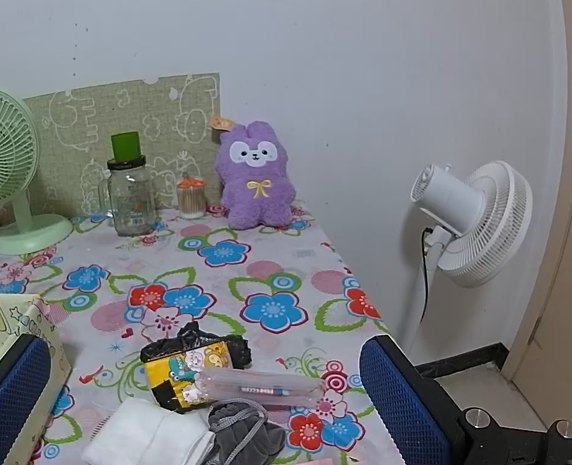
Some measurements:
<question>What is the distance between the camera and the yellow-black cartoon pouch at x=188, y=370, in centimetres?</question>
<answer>28.9 centimetres</answer>
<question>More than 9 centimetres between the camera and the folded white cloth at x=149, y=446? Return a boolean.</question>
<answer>true</answer>
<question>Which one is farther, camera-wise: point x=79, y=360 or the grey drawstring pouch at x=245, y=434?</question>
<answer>point x=79, y=360</answer>
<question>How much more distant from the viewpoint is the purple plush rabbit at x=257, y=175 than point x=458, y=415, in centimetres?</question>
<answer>58.5 centimetres</answer>
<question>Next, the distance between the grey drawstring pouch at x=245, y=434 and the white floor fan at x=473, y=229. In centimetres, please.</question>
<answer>64.8 centimetres</answer>
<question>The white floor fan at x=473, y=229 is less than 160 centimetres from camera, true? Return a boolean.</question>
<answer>true</answer>
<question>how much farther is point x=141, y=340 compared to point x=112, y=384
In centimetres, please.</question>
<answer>6.6 centimetres</answer>
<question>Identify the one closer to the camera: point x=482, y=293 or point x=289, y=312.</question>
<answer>point x=289, y=312</answer>
